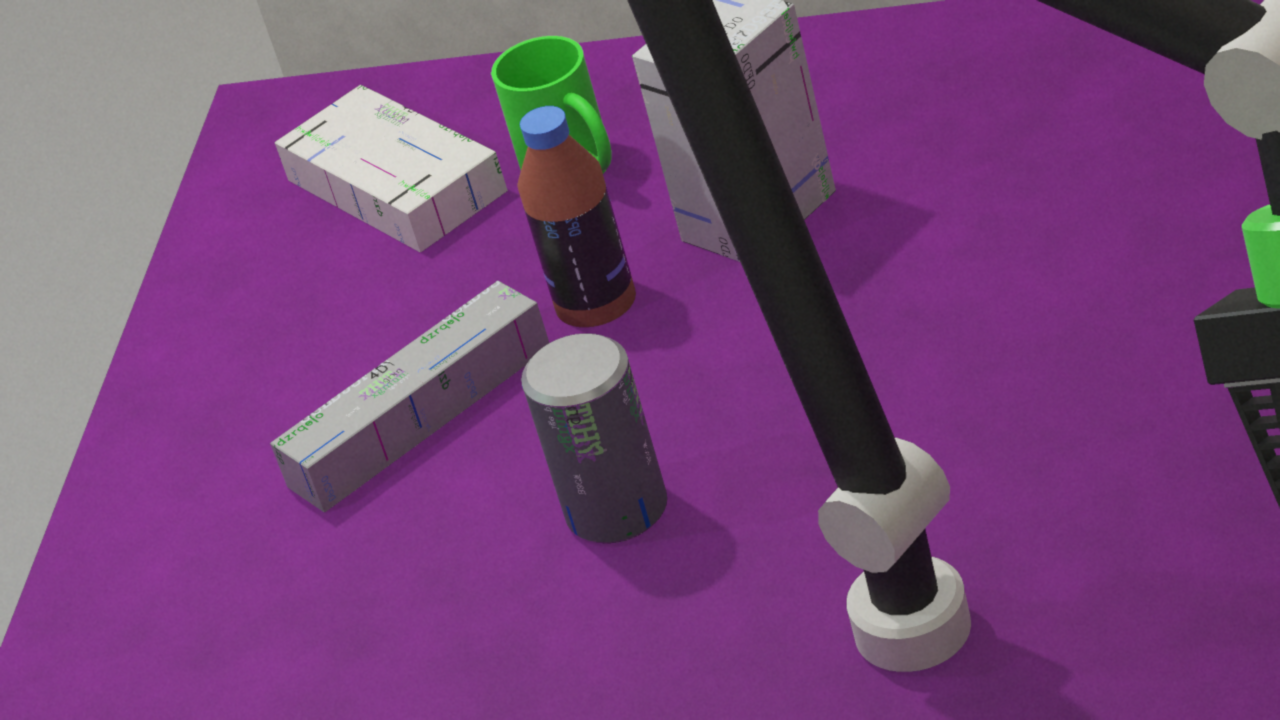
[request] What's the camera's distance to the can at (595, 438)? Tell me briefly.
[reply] It's about 1.83 metres away.
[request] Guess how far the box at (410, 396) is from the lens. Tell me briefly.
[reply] The box at (410, 396) sits about 1.99 metres away.
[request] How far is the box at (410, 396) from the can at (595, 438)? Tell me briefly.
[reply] Around 0.20 metres.
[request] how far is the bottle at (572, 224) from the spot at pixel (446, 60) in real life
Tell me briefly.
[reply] They're about 0.40 metres apart.
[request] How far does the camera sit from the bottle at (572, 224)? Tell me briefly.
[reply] I'd estimate 2.01 metres.
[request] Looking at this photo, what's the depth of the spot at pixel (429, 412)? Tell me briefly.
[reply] Roughly 2.00 metres.
